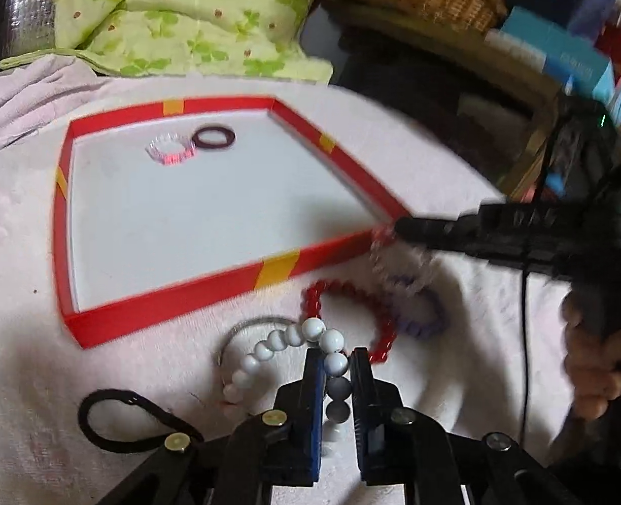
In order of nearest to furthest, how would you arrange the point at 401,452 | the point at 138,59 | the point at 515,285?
the point at 401,452
the point at 515,285
the point at 138,59

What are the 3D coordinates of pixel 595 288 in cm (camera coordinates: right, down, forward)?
(14.4, 1.5, 10.7)

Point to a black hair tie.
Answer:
(122, 418)

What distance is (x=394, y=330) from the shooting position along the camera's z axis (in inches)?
7.71

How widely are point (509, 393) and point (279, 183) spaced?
0.267 meters

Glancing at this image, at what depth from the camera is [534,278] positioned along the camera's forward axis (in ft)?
1.061

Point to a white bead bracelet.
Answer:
[277, 343]

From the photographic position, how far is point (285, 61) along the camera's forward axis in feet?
2.048

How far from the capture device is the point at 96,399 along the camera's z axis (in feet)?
0.380

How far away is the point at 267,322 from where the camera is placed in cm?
17.8

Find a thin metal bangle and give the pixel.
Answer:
(256, 322)

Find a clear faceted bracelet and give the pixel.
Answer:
(170, 149)

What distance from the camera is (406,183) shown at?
1.242ft

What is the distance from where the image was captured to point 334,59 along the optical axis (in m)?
0.996

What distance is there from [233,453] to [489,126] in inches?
37.53

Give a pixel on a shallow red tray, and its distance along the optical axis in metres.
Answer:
(170,302), 0.150 metres

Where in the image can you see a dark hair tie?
[214,138]

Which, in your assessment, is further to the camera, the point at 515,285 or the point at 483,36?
the point at 483,36

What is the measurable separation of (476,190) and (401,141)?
0.153 m

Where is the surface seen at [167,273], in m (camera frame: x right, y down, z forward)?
(-0.089, 0.012, 0.180)

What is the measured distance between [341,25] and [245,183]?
3.255 feet

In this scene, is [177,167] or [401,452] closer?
[401,452]

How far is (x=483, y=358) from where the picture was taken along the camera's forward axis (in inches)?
8.01
